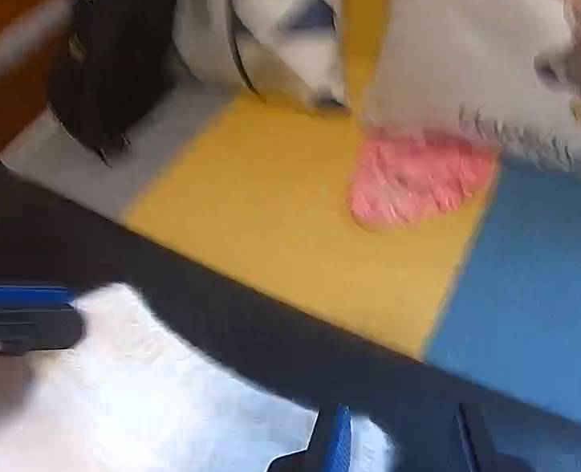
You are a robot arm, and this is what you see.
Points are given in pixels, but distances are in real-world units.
How far apart, point to point, are the spot at pixel (432, 0) and the spot at pixel (300, 297)?
29.4 cm
How far apart, point to point, are the spot at pixel (551, 110) and the spot at pixel (456, 8)?
12.5 cm
How far apart, point to point, are the spot at pixel (528, 30) and the spot at pixel (280, 275)?
31.4 cm
Where along the depth axis is the spot at pixel (432, 0), counting from the camera?
39.8 cm
